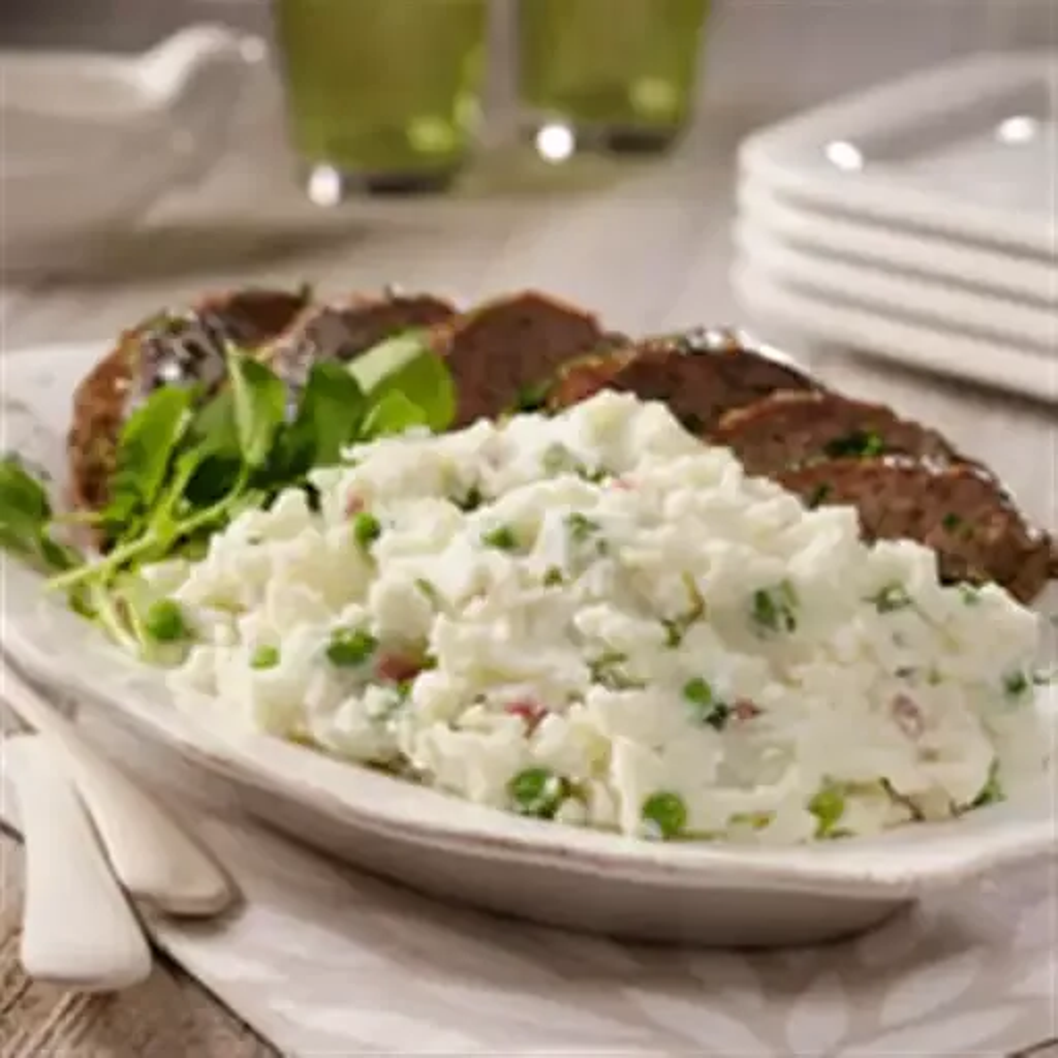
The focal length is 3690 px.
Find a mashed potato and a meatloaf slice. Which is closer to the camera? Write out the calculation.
Mashed potato: at (610, 635), depth ≈ 77.2 cm
Meatloaf slice: at (682, 377), depth ≈ 96.7 cm
Depths: 77.2 < 96.7
Closer to the camera: mashed potato
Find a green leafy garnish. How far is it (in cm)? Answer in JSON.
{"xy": [145, 455], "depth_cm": 90.7}
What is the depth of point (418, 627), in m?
0.79
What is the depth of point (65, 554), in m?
0.89
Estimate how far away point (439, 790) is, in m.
0.77
